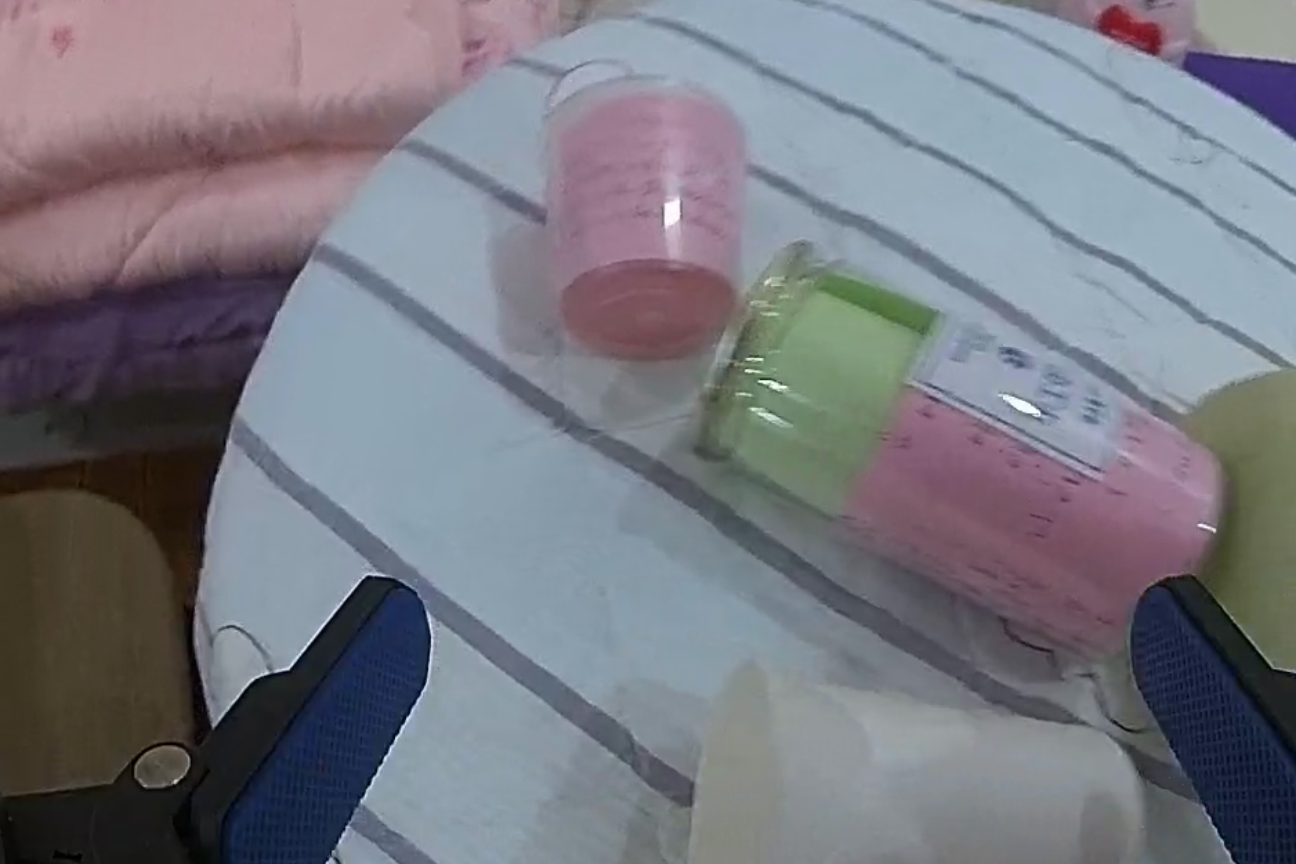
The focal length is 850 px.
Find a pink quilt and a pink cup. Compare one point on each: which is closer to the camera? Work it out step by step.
Pink quilt: at (159, 50), depth ≈ 56.6 cm
Pink cup: at (643, 155), depth ≈ 24.2 cm
Compare the depths: 24.2 < 56.6
Closer to the camera: pink cup
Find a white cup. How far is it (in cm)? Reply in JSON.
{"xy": [858, 830], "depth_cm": 12.9}
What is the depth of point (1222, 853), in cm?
18.7
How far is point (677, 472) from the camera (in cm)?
24.1
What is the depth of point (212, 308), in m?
0.665
